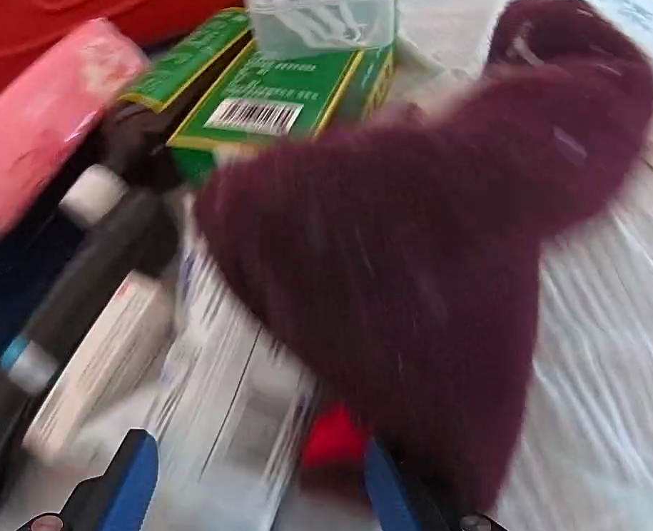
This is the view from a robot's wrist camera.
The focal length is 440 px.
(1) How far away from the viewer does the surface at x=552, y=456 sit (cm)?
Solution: About 12.2 cm.
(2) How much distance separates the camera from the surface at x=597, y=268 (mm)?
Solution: 158 mm from the camera.
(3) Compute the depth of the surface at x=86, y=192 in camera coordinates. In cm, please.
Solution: Roughly 15.3 cm from the viewpoint.
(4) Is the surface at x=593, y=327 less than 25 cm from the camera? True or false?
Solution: true
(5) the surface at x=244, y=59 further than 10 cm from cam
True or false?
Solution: true
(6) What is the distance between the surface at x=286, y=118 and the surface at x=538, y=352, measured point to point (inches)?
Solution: roughly 4.8 in
